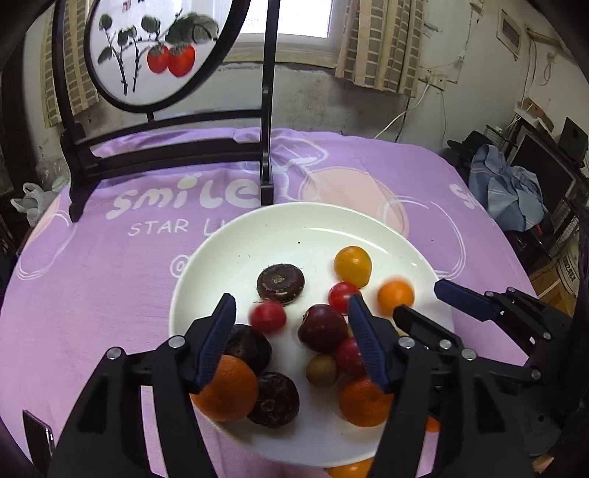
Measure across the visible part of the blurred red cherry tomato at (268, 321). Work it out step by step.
True size ~ 2.7 cm
Edges: (260, 302), (274, 333)
Apparent size = sqrt((274 - 260)**2 + (333 - 302)**2) = 34 px
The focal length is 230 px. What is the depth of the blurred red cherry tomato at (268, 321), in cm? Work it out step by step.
Distance = focal length * true size / apparent size = 230 * 2.7 / 34 = 18.3 cm
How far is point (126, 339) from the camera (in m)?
0.159
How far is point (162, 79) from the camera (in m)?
0.195
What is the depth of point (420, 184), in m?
0.349
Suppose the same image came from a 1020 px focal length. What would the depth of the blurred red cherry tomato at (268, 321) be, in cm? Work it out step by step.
Distance = focal length * true size / apparent size = 1020 * 2.7 / 34 = 81.0 cm
